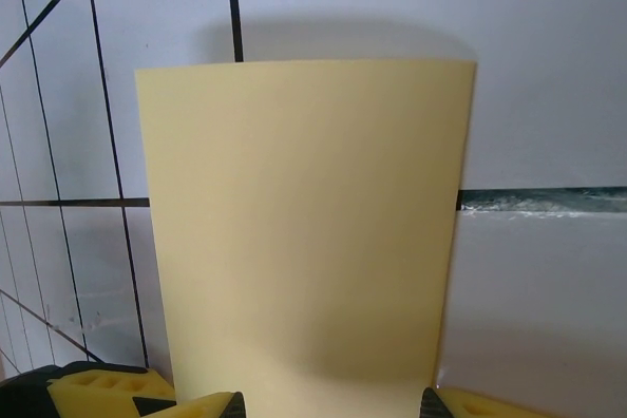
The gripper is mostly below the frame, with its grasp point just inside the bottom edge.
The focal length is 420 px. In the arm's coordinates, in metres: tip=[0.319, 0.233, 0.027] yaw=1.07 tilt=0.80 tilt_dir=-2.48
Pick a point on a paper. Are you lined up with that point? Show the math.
Paper: at (304, 211)
Spot straight below the gripper: (370, 390)
Offset right in the image: about -0.014 m
Offset up in the image: about 0.044 m
Image right, in the arm's axes = (cos(yaw), sin(yaw)) = (cos(1.07), sin(1.07)) = (0.480, 0.877)
Image up, in the arm's axes = (-sin(yaw), cos(yaw)) = (-0.877, 0.480)
Move = offset right * image right + offset up * image up = -0.014 * (0.480, 0.877) + 0.044 * (-0.877, 0.480) = (-0.045, 0.009) m
Target = tip + move = (0.319, 0.233) + (-0.045, 0.009) = (0.274, 0.242) m
Distance to move = sqrt((-0.045)^2 + 0.009^2) = 0.046 m
Lined up (within 0.02 m)? 0.046 >= 0.02, so no
